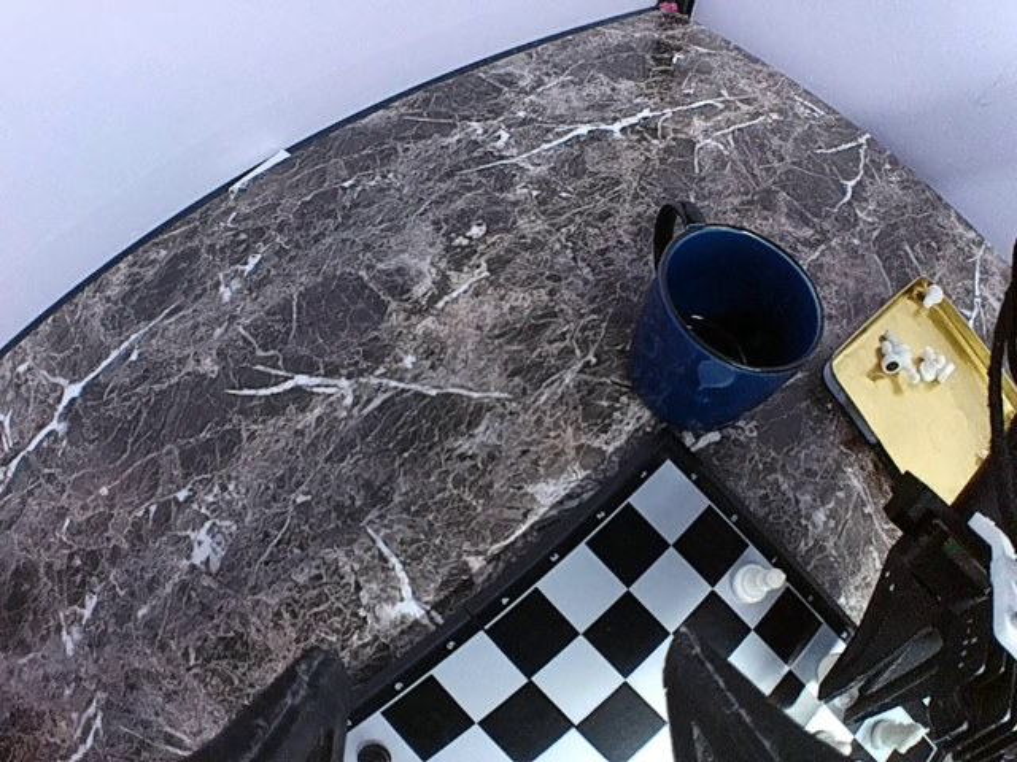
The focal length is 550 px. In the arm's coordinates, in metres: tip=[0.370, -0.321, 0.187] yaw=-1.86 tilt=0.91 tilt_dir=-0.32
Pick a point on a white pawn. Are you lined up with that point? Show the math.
White pawn: at (754, 580)
Going straight down, the gripper lands at: (492, 661)
Offset right in the picture ≈ 0.128 m
Offset up in the picture ≈ 0.029 m
Picture right, in the arm's axes = (cos(yaw), sin(yaw)) = (cos(-1.86), sin(-1.86)) = (-0.285, -0.958)
Picture up, in the arm's axes = (-sin(yaw), cos(yaw)) = (0.958, -0.285)
Move = offset right × picture right + offset up × picture up = 0.128 × (-0.285, -0.958) + 0.029 × (0.958, -0.285) = (-0.009, -0.131) m
Goal = tip + move = (0.370, -0.321) + (-0.009, -0.131) = (0.361, -0.452) m
Distance to move = √((-0.009)² + (-0.131)²) = 0.131 m
Lined up (within 0.02 m)? 0.131 ≥ 0.02, so no
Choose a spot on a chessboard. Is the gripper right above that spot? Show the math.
Chessboard: at (545, 670)
Going straight down, the gripper lands at: (492, 661)
Offset right in the picture ≈ 0.025 m
Offset up in the picture ≈ -0.005 m
Picture right, in the arm's axes = (cos(yaw), sin(yaw)) = (cos(-1.86), sin(-1.86)) = (-0.285, -0.958)
Picture up, in the arm's axes = (-sin(yaw), cos(yaw)) = (0.958, -0.285)
Move = offset right × picture right + offset up × picture up = 0.025 × (-0.285, -0.958) + (-0.005) × (0.958, -0.285) = (-0.012, -0.023) m
Goal = tip + move = (0.370, -0.321) + (-0.012, -0.023) = (0.358, -0.344) m
Distance to move = √((-0.012)² + (-0.023)²) = 0.026 m
Lined up (within 0.02 m)? 0.026 ≥ 0.02, so no
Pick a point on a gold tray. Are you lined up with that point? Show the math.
Gold tray: at (930, 427)
Going straight down, the gripper lands at: (492, 661)
Offset right in the picture ≈ 0.312 m
Offset up in the picture ≈ 0.116 m
Picture right, in the arm's axes = (cos(yaw), sin(yaw)) = (cos(-1.86), sin(-1.86)) = (-0.285, -0.958)
Picture up, in the arm's axes = (-sin(yaw), cos(yaw)) = (0.958, -0.285)
Move = offset right × picture right + offset up × picture up = 0.312 × (-0.285, -0.958) + 0.116 × (0.958, -0.285) = (0.022, -0.332) m
Goal = tip + move = (0.370, -0.321) + (0.022, -0.332) = (0.392, -0.653) m
Distance to move = √(0.022² + (-0.332)²) = 0.333 m
Lined up (within 0.02 m)? 0.333 ≥ 0.02, so no
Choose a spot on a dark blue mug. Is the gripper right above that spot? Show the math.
Dark blue mug: at (728, 326)
Going straight down, the gripper lands at: (492, 661)
Offset right in the picture ≈ 0.147 m
Offset up in the picture ≈ 0.183 m
Picture right, in the arm's axes = (cos(yaw), sin(yaw)) = (cos(-1.86), sin(-1.86)) = (-0.285, -0.958)
Picture up, in the arm's axes = (-sin(yaw), cos(yaw)) = (0.958, -0.285)
Move = offset right × picture right + offset up × picture up = 0.147 × (-0.285, -0.958) + 0.183 × (0.958, -0.285) = (0.133, -0.193) m
Goal = tip + move = (0.370, -0.321) + (0.133, -0.193) = (0.503, -0.514) m
Distance to move = √(0.133² + (-0.193)²) = 0.234 m
Lined up (within 0.02 m)? 0.234 ≥ 0.02, so no
